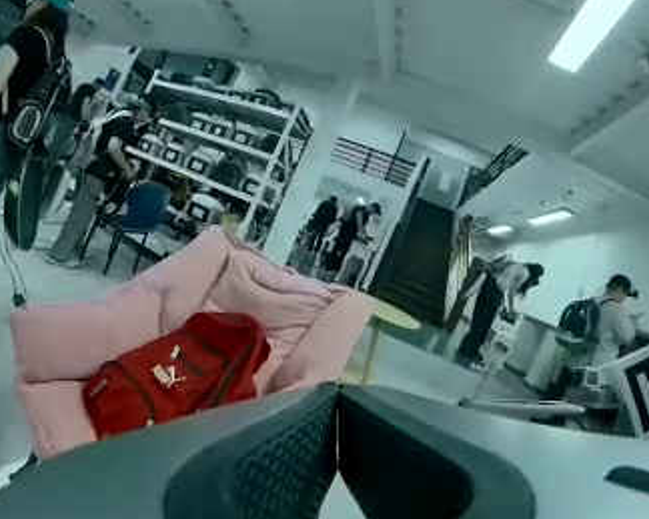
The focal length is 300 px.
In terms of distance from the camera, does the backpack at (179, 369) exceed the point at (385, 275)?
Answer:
No
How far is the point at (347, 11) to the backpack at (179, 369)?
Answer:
About 10.1 ft, straight-line.
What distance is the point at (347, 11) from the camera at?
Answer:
About 7.5 ft from the camera.
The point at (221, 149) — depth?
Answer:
It's 10.2 ft away.
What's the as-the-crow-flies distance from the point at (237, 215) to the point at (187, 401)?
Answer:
approx 8.2 ft
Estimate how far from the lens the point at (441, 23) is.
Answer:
Depth: 6.5 ft.
